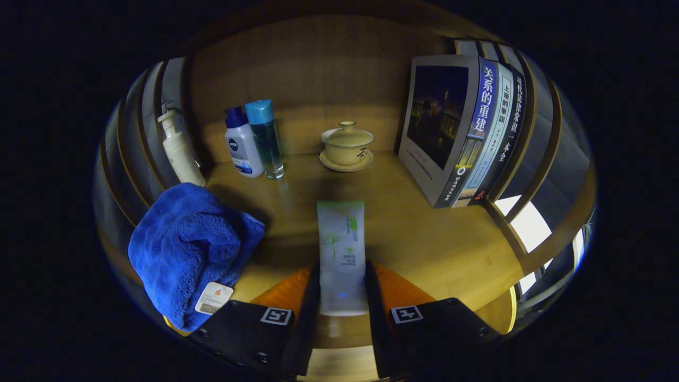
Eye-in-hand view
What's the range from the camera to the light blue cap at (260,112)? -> I'd say 7.4 in.
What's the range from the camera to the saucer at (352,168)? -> I'd say 11.7 in.
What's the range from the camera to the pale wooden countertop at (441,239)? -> I'd say 7.7 in.
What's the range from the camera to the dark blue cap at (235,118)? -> I'd say 7.8 in.
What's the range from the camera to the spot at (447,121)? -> I'd say 6.5 in.
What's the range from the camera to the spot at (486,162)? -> I'd say 6.5 in.
